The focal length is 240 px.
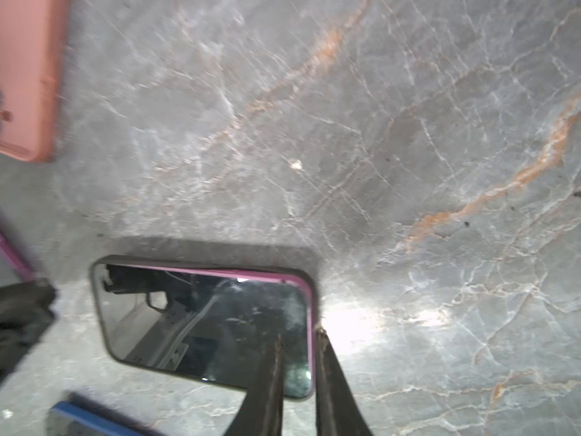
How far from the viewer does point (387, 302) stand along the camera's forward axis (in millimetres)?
134

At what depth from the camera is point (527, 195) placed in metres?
0.110

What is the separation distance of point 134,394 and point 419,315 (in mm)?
210

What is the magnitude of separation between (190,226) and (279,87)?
3.79 inches

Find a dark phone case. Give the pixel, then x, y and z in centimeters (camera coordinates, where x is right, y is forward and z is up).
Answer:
(97,302), at (-14.4, 19.1, -5.8)

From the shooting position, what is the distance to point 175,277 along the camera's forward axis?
164 millimetres

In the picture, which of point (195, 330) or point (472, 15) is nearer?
point (472, 15)

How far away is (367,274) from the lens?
5.29 inches

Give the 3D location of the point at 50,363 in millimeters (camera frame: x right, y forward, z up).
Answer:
(-198, 214, -112)

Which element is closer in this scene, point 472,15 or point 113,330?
point 472,15

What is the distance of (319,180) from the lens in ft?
0.441

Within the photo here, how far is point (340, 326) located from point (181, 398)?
0.129 m

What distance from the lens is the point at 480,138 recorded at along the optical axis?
112 millimetres

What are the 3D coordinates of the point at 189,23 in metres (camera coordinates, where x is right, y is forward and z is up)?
(-0.059, 0.142, 0.107)

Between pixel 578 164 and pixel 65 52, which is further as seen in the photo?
pixel 65 52

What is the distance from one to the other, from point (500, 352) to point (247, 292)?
0.135 m

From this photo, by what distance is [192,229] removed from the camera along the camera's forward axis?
0.526 feet

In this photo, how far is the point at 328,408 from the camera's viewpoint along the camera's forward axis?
0.207 feet
